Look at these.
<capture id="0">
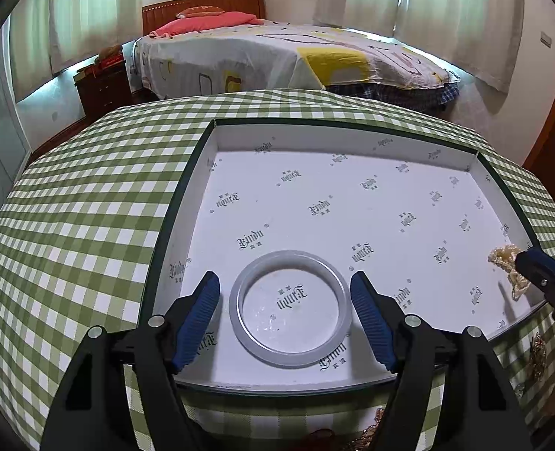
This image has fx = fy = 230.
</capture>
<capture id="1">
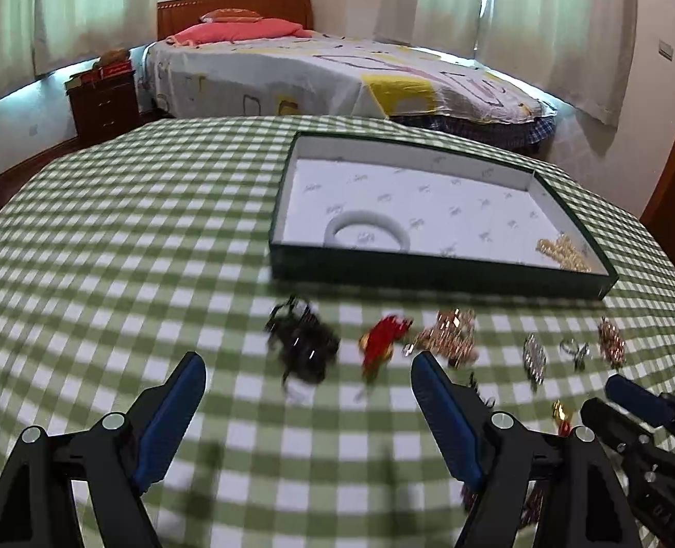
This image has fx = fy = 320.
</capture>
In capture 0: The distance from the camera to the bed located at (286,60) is 36.1 centimeters.
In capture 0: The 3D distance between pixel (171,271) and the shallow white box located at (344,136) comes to 19.5 centimeters.
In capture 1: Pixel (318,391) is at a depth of 16.7 centimeters.
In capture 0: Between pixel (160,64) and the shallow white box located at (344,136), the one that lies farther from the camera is pixel (160,64).
